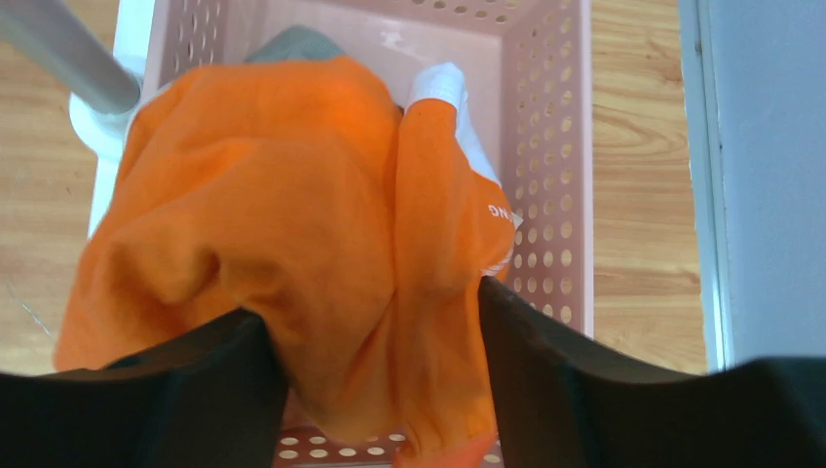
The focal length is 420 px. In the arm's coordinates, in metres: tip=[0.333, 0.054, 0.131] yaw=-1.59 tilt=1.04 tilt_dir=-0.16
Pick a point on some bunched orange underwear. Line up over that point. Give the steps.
Bunched orange underwear: pixel (273, 214)
Spot straight below the gripper: (392, 286)
Error right in the picture ≈ -0.039 m
Error up in the picture ≈ 0.017 m
Picture right, in the arm's axes = (cos(yaw), sin(yaw)) = (cos(-1.59), sin(-1.59)) = (-0.019, -1.000)
Picture up, in the arm's axes = (-sin(yaw), cos(yaw)) = (1.000, -0.019)
Move = error right × picture right + error up × picture up = -0.039 × (-0.019, -1.000) + 0.017 × (1.000, -0.019) = (0.018, 0.039) m
Target = tip + move = (0.333, 0.054) + (0.018, 0.039) = (0.351, 0.093) m
Distance to move = √(0.018² + 0.039²) = 0.043 m
Already lined up (within 0.02 m)? 0.043 ≥ 0.02, so no
